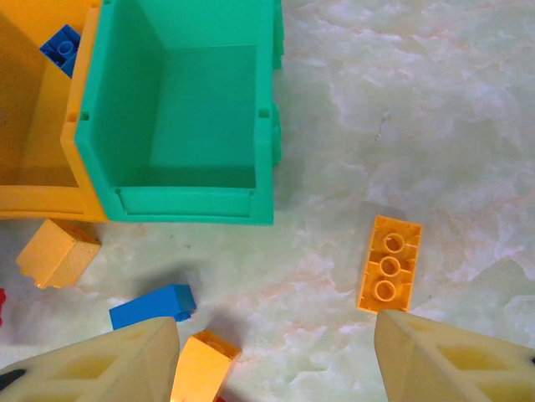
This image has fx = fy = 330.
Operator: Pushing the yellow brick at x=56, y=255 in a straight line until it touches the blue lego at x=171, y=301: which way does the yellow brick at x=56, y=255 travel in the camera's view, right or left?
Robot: right
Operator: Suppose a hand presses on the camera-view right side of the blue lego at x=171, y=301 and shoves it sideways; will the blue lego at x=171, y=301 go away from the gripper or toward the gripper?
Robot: away from the gripper
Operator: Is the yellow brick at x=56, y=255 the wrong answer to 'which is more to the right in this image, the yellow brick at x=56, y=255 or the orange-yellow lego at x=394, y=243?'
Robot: yes
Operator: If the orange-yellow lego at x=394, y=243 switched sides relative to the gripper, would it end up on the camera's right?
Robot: no
